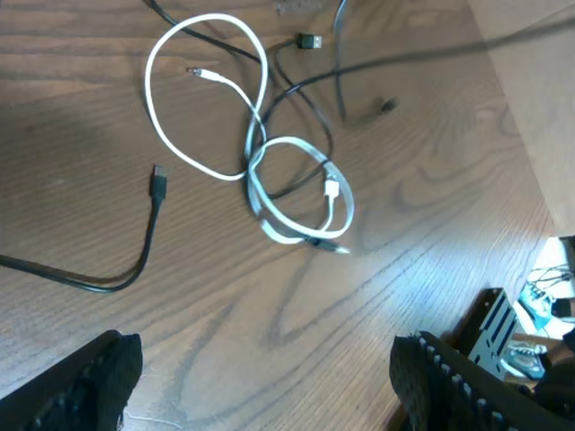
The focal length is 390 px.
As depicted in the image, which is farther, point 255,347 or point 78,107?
point 255,347

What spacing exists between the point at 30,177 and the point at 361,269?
301mm

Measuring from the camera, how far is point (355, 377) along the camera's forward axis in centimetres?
36.7

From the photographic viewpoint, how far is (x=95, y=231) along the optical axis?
0.241 metres

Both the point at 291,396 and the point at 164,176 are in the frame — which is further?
the point at 291,396

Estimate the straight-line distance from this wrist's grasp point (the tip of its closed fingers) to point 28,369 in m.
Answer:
0.182

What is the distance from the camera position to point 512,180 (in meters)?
0.728

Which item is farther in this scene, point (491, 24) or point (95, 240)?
point (491, 24)

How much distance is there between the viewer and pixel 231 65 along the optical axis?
342 millimetres

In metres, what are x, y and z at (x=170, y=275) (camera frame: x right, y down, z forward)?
(-0.082, 0.042, 0.268)

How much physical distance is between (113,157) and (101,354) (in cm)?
20.7

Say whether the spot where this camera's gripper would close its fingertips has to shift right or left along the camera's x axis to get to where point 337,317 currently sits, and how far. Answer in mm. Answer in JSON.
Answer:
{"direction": "right", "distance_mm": 52}

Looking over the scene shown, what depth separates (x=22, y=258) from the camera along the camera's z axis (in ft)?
0.695

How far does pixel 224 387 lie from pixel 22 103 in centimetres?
23.0

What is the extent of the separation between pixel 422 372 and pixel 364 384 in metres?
0.314

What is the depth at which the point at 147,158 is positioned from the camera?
274mm

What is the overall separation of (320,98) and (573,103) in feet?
1.927

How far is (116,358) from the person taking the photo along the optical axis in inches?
3.41

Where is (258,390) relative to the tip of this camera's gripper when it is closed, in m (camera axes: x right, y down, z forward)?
(-0.017, 0.101, 0.201)

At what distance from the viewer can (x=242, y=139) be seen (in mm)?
334

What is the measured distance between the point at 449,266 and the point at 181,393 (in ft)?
1.280

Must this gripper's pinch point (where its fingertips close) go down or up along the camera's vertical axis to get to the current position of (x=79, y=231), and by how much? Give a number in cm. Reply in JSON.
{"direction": "up", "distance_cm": 2.4}

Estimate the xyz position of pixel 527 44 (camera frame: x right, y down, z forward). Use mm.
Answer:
(443, -316, 735)

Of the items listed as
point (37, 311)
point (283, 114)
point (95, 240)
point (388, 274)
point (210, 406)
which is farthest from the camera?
point (388, 274)

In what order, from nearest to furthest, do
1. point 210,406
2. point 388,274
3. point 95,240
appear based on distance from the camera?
point 95,240
point 210,406
point 388,274

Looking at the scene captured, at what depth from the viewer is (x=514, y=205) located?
27.90 inches

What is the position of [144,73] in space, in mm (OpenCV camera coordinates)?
(-107, -106, 284)
